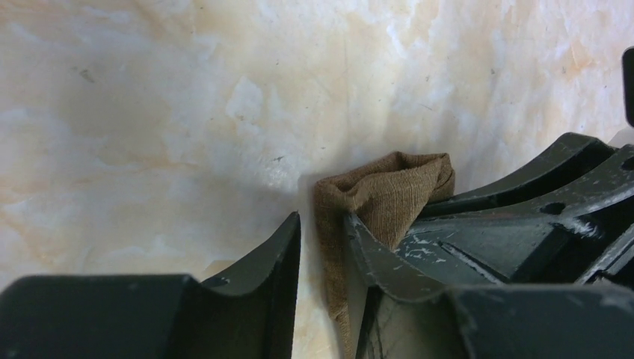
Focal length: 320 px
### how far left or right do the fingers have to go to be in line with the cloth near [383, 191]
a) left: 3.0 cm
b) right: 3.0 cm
b

